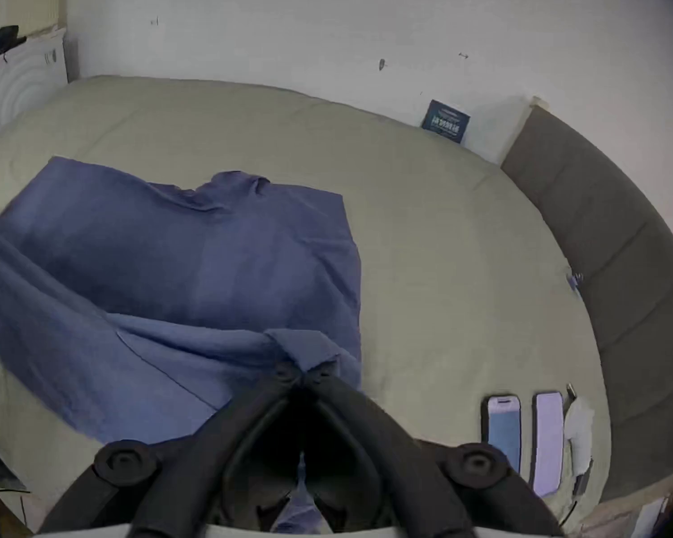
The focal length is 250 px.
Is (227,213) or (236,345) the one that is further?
(227,213)

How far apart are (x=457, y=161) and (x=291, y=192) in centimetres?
59.6

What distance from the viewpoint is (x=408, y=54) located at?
673mm

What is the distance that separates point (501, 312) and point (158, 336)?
0.44m

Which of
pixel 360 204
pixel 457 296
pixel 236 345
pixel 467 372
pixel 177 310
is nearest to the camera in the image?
pixel 236 345

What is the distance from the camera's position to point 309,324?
25.4 centimetres

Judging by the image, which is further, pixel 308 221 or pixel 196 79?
pixel 196 79

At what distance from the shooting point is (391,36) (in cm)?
62.6

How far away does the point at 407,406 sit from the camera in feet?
0.79

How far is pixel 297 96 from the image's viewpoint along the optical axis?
2.448ft

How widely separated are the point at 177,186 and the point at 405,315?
0.37 metres

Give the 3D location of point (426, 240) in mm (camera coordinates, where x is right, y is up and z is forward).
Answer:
(148, 45, 401)

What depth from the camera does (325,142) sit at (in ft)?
1.74

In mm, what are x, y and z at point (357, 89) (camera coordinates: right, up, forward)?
(97, 666, 796)

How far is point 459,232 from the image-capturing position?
44.1 centimetres

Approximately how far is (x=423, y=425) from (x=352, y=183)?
38.8 cm

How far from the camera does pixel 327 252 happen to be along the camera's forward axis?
313 millimetres

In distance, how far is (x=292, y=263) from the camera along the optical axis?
0.952 ft

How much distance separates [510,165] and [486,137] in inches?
7.03

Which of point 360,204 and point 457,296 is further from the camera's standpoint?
point 360,204

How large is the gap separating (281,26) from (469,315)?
1035mm

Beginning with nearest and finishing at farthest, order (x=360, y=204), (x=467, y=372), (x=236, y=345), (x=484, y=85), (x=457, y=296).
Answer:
(x=236, y=345) < (x=467, y=372) < (x=457, y=296) < (x=360, y=204) < (x=484, y=85)

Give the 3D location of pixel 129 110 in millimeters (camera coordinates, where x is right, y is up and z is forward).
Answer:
(-557, 427, 442)
